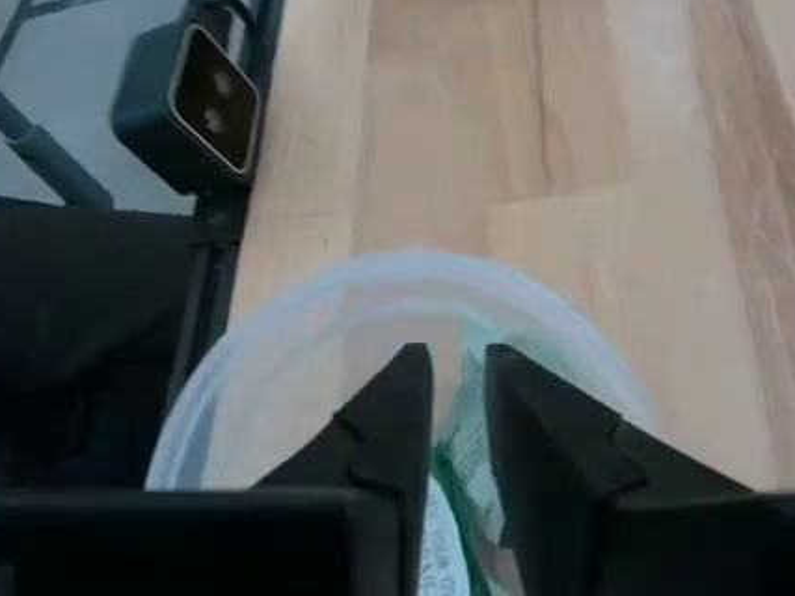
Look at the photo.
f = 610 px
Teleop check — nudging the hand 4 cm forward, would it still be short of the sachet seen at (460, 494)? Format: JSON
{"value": false}
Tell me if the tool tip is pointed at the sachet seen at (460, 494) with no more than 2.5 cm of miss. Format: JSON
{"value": false}
